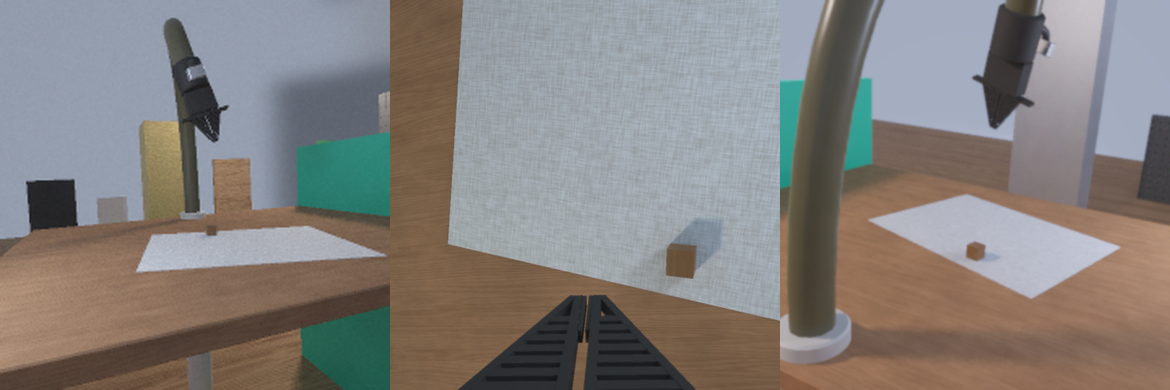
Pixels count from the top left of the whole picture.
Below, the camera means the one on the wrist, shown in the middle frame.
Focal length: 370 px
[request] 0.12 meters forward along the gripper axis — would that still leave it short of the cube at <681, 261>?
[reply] yes
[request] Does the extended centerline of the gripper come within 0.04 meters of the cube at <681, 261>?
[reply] no
